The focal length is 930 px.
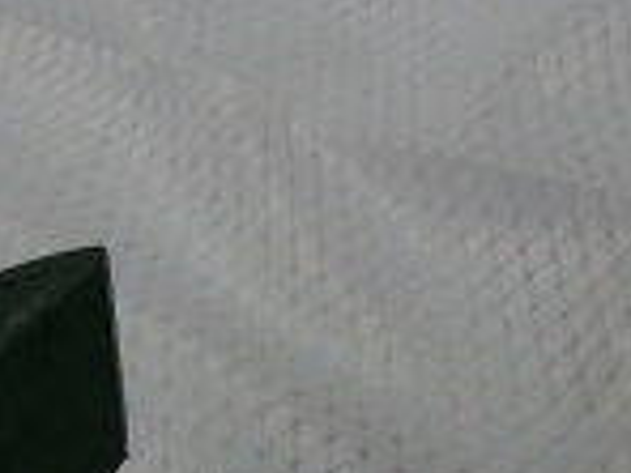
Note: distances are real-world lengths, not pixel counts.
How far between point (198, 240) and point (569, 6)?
115 mm

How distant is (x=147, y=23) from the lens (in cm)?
25.0

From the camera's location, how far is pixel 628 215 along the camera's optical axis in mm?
191

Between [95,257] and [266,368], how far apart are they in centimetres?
9.0

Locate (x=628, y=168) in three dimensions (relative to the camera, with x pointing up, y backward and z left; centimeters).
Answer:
(1.5, -20.0, -7.0)

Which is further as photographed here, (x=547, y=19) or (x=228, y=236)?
(x=547, y=19)

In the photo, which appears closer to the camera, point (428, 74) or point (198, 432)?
point (198, 432)

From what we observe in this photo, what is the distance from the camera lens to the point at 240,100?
0.748 feet

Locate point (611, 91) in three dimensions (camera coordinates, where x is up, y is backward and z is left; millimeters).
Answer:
(35, -216, -72)

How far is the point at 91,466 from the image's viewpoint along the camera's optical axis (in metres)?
0.093

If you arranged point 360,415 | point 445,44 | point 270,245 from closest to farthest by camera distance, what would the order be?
point 360,415, point 270,245, point 445,44

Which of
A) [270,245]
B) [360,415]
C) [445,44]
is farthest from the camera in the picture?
[445,44]

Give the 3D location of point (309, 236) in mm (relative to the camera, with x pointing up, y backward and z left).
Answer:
(0, -200, 1)

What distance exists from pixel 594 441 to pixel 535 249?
45mm

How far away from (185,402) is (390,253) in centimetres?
5.1

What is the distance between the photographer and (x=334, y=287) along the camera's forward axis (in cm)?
19.1

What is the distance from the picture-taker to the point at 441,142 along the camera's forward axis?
0.212m

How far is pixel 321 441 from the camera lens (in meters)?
0.170

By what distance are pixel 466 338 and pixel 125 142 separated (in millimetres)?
96

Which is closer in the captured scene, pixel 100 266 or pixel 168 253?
pixel 100 266

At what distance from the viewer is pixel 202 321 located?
7.50 inches

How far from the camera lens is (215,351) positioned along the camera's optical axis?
185 mm

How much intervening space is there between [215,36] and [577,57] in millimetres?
93
